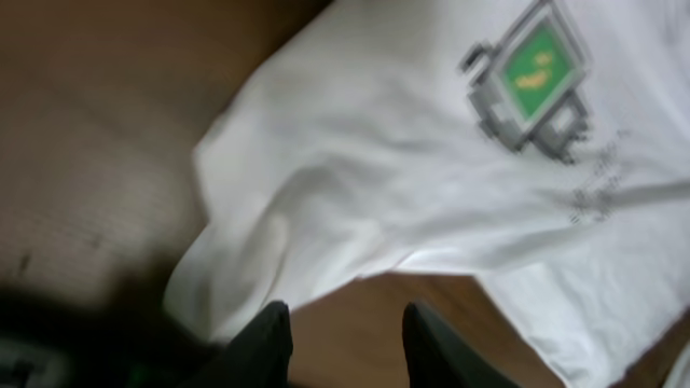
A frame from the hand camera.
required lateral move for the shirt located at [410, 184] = right
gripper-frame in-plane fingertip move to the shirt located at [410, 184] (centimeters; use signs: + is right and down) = 5.2, 4.5
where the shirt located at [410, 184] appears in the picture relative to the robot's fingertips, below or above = above
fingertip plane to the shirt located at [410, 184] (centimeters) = 18.7
